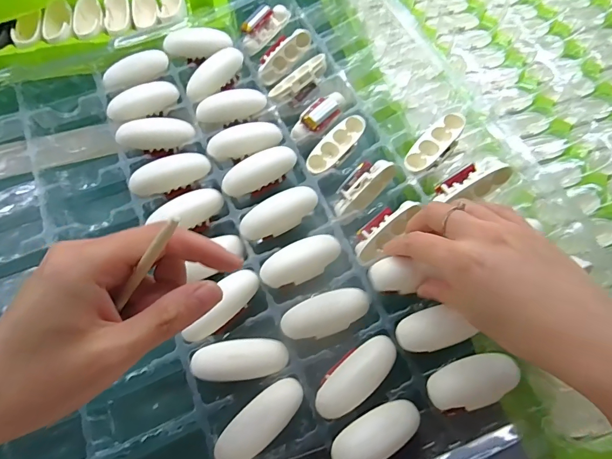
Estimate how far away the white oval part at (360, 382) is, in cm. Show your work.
Opposite edges: (320, 415), (393, 342)
Real size ~ 7.1 cm
Apparent size = sqrt((393 - 320)**2 + (415 - 342)**2) = 103 px
Focal length ~ 390 px
Depth = focal length * real size / apparent size = 390 * 7.1 / 103 = 26.9 cm
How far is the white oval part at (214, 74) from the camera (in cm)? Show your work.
Opposite edges: (187, 96), (240, 51)
Real size ~ 6.8 cm
Apparent size = sqrt((240 - 187)**2 + (96 - 51)**2) = 70 px
Depth = focal length * real size / apparent size = 390 * 6.8 / 70 = 37.9 cm
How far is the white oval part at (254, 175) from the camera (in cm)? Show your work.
Opposite edges: (221, 189), (295, 153)
Real size ~ 7.0 cm
Apparent size = sqrt((295 - 221)**2 + (189 - 153)**2) = 82 px
Depth = focal length * real size / apparent size = 390 * 7.0 / 82 = 33.3 cm
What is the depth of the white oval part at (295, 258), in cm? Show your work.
Opposite edges: (262, 281), (339, 242)
Real size ~ 6.7 cm
Apparent size = sqrt((339 - 262)**2 + (281 - 242)**2) = 86 px
Depth = focal length * real size / apparent size = 390 * 6.7 / 86 = 30.4 cm
